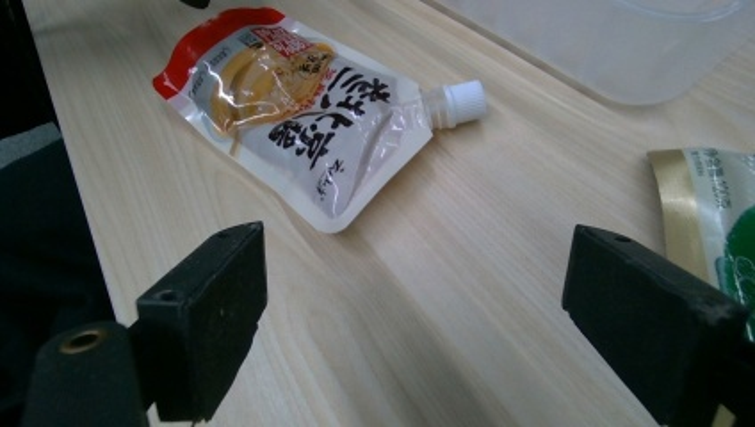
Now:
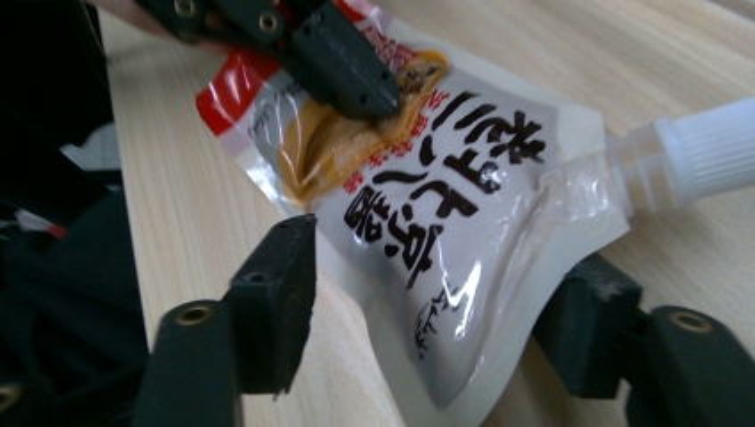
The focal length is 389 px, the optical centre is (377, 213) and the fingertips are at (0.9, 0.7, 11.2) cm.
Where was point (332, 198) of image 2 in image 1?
[257, 126]
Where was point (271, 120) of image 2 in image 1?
[205, 81]
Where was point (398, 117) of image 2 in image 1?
[306, 86]
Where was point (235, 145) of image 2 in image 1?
[180, 103]
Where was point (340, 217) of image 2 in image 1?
[265, 136]
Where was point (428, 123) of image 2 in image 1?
[325, 88]
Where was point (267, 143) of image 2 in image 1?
[203, 98]
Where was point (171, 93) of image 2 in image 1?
[113, 75]
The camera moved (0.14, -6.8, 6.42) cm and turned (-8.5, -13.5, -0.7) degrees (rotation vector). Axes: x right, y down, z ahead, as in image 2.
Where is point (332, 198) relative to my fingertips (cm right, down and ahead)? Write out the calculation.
Match in image 1: (257, 126)
Lens distortion: small
Corrected for the turn = (257, 126) rotated by (8.5, 13.5, 0.7) degrees = (351, 67)
Disparity in y = 67 − 198 = -131 px
Pixels from centre = 67 − 213 = -146 px
Depth = (focal length × move down − pixels from centre × move ahead) / disparity = (389 × (-6.8) − (-146) × 6.42) / (-131) = (-2645.2 − (-937.32)) / (-131) = -1707.88 / (-131) = 13.0 cm
Right of the camera = (x − centre x) × depth / focal length = (332 − 377) × 13.0 / 389 = -1.5 cm
Down from the camera = (y − centre y) × depth / focal length = (198 − 213) × 13.0 / 389 = -0.5 cm
Offset = (right, down, depth) − fingertips = (-1.5, -0.5, 13.0) − (0.9, 0.7, 11.2) = (-2.4, -1.2, 1.8) cm
If I closed now, would that point be between the fingertips? no
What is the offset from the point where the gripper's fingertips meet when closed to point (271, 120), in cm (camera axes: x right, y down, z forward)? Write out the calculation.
Match in image 1: (205, 81)
Lens distortion: small
Corrected for the turn = (205, 81) rotated by (8.5, 13.5, 0.7) degrees = (301, 24)
Disparity in y = 24 − 120 = -96 px
Pixels from centre = 24 − 213 = -189 px
Depth = (focal length × move down − pixels from centre × move ahead) / disparity = (389 × (-6.8) − (-189) × 6.42) / (-96) = (-2645.2 − (-1213.38)) / (-96) = -1431.82 / (-96) = 14.9 cm
Right of the camera = (x − centre x) × depth / focal length = (271 − 377) × 14.9 / 389 = -4.1 cm
Down from the camera = (y − centre y) × depth / focal length = (120 − 213) × 14.9 / 389 = -3.6 cm
Offset = (right, down, depth) − fingertips = (-4.1, -3.6, 14.9) − (0.9, 0.7, 11.2) = (-5.0, -4.3, 3.7) cm
If I closed now, would that point be between the fingertips? no
